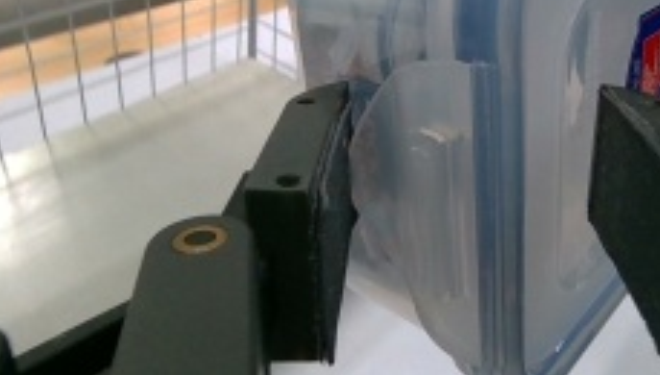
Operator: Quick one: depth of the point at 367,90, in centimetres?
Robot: 11.0
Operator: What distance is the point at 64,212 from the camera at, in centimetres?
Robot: 35.3
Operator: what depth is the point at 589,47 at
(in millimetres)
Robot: 104
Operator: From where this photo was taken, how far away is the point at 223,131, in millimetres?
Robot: 419
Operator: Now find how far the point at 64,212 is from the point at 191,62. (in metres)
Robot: 0.183
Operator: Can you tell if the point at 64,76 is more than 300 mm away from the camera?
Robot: yes
